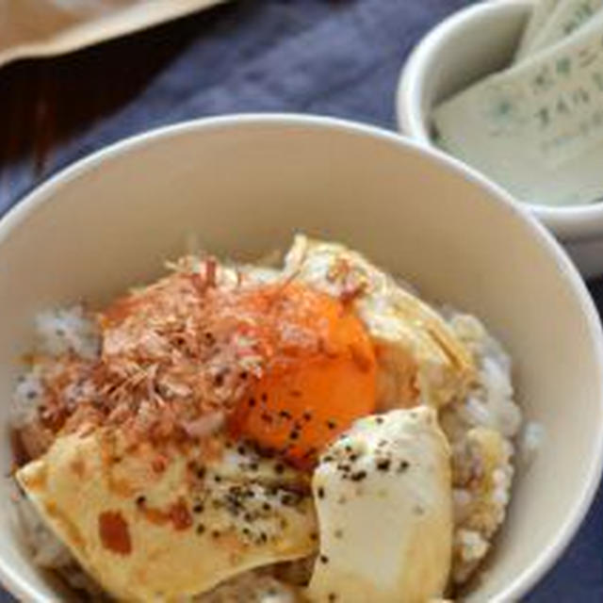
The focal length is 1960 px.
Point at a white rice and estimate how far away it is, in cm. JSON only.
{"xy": [453, 419], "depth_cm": 42.2}
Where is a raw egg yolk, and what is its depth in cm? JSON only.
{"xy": [305, 372], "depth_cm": 40.6}
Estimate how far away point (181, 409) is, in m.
0.398
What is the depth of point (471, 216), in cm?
44.4
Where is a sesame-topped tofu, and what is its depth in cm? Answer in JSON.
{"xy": [170, 512], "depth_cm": 38.8}
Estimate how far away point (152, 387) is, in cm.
40.2
